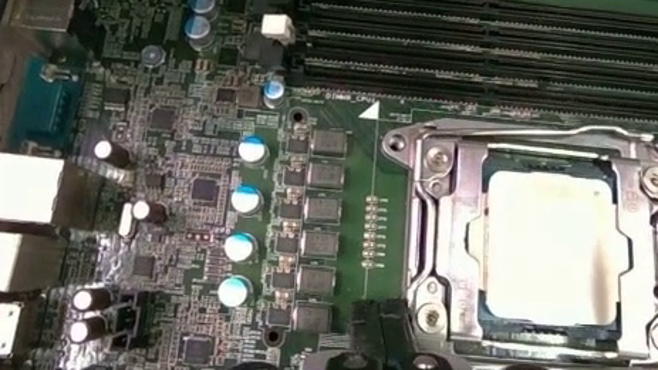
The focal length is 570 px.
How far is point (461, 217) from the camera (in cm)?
17.1
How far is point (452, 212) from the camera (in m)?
0.17
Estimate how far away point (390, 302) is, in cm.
15.0
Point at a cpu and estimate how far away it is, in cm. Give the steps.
Pixel: (557, 246)
Opposite edges: (542, 323), (553, 173)
Span in pixels = √((553 − 542)² + (323 − 173)²) = 150 px
Physical span ≈ 4.4 cm
Depth = focal length × physical span ÷ span in pixels = 570 × 4.4 ÷ 150 = 16.7 cm
